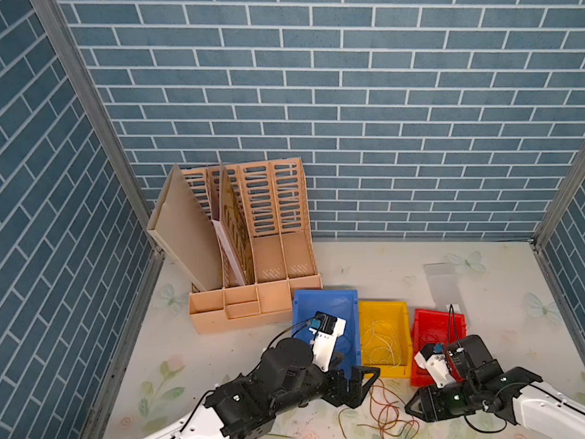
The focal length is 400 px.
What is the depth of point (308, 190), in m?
1.14
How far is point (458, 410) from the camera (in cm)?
73.8
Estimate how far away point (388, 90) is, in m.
0.91
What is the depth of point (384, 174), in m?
1.09
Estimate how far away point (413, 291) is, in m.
1.13
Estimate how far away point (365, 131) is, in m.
0.99
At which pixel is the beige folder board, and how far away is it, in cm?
(179, 218), 99.0 cm
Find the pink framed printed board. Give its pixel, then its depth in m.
(229, 227), 0.906 m
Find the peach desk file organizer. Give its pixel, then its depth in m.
(269, 200), 1.119 m
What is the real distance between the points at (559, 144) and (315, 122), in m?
0.62
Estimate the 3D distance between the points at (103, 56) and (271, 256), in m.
0.61
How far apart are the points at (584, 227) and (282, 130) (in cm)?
83.1
